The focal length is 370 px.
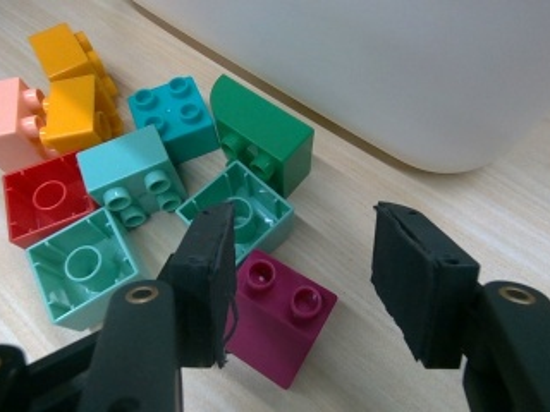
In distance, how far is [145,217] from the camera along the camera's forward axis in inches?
6.03

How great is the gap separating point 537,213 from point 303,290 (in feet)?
0.360

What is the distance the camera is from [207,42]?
18.6 centimetres

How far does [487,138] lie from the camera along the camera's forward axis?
0.132 metres

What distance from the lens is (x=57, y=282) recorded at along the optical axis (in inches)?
5.22

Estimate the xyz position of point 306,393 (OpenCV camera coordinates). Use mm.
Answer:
(11, 65, 129)

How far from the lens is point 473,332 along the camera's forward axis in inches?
2.71

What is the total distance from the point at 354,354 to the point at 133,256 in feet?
0.284

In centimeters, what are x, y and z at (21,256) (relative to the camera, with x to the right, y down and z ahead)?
(-10.7, 2.1, 15.5)

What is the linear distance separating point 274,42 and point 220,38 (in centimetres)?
3.7

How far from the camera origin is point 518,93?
0.115 metres

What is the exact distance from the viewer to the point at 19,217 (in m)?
0.140

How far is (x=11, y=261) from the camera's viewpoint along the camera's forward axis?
0.154 metres

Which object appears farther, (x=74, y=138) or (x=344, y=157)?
(x=344, y=157)

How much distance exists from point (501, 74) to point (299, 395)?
121mm

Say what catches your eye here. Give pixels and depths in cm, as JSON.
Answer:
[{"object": "magenta brick", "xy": [287, 323], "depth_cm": 11.7}, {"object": "upturned green brick", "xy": [248, 210], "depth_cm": 14.0}, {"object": "dark green brick", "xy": [267, 136], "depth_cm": 14.0}]

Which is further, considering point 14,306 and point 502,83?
point 14,306
